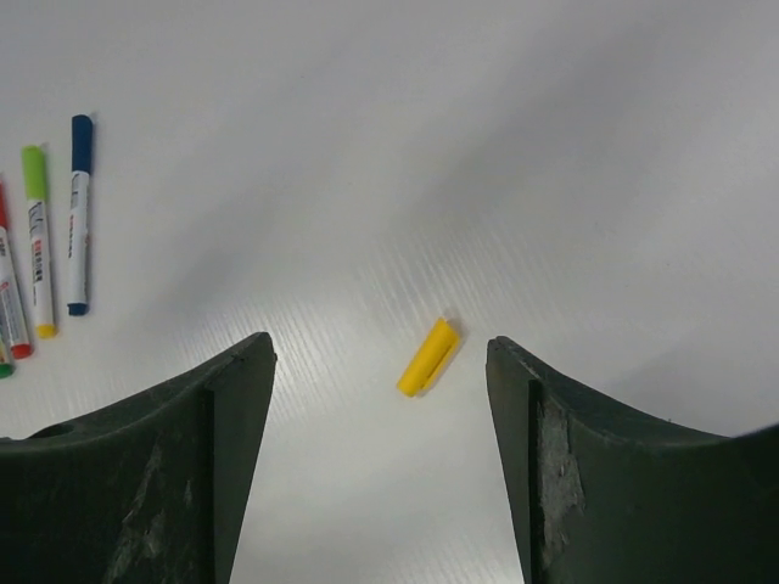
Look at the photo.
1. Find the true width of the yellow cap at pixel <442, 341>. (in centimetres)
1.5 cm
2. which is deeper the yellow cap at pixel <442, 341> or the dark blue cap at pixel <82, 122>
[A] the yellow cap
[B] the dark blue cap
B
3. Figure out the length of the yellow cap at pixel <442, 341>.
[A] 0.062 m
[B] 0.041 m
B
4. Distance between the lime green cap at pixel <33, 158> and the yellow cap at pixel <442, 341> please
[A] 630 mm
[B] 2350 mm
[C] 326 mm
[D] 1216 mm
C
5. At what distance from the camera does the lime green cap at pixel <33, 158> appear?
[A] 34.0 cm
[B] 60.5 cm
A
